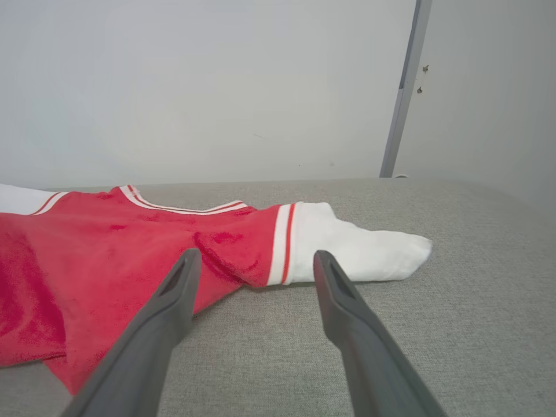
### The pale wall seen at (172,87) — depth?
approximately 19.9 inches

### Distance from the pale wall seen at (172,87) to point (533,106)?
approximately 27.6 inches

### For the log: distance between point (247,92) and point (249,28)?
approximately 3.7 inches

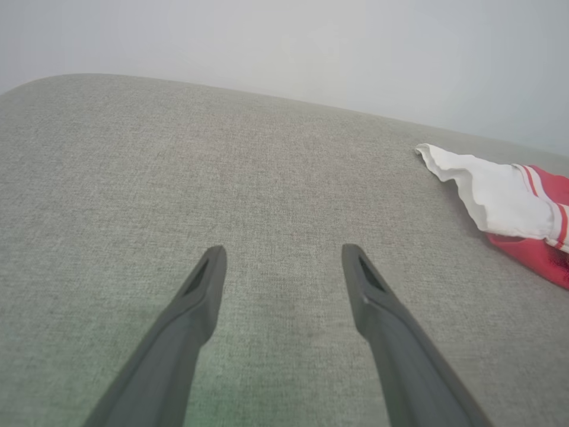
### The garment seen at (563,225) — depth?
approximately 7.5 inches

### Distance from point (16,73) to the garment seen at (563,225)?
approximately 29.8 inches

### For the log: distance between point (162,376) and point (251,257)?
approximately 4.3 inches

